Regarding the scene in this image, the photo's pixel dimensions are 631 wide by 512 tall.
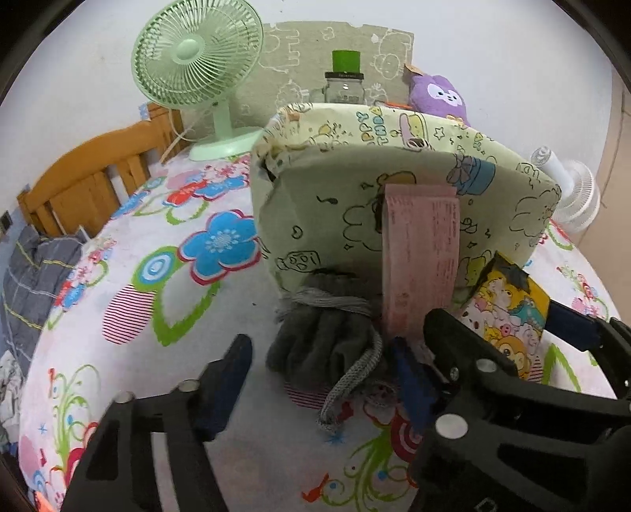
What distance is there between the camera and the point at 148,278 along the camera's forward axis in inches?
6.89

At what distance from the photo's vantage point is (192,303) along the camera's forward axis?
15.8cm

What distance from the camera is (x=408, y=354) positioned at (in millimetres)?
93

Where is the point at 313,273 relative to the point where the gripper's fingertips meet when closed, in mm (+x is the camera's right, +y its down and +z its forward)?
(-2, -36, 0)

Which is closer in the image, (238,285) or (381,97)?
(238,285)

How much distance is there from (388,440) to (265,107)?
621mm

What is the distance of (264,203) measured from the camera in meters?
0.10

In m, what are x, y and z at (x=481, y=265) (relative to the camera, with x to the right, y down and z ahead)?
(0.110, -0.007, 0.137)

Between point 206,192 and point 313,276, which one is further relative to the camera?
point 206,192

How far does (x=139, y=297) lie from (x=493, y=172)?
0.837 feet

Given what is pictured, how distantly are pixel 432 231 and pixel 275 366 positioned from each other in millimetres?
99

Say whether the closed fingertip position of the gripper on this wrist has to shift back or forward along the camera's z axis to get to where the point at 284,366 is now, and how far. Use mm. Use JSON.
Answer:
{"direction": "back", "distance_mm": 19}

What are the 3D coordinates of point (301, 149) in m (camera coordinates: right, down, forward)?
(-0.006, -0.048, 0.083)

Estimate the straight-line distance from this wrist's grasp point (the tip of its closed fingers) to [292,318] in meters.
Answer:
0.03

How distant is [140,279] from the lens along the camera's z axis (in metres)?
0.17

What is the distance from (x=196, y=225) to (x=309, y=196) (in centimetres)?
17.7

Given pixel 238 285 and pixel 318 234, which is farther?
pixel 238 285

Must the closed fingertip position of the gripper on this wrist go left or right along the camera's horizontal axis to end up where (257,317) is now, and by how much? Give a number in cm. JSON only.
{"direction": "left", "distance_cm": 3.9}

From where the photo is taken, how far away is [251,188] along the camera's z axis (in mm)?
100

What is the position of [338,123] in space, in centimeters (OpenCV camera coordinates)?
(1.9, -14.5, 19.8)

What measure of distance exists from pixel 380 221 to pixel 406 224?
1.4cm

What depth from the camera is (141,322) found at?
0.14m

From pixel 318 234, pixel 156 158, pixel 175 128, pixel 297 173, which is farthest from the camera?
pixel 156 158

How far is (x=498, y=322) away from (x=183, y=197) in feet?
1.13

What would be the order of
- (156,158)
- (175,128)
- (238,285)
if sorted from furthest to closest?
(156,158), (175,128), (238,285)

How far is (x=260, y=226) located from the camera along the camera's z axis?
0.366 ft

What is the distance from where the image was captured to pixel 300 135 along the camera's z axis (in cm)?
20.6
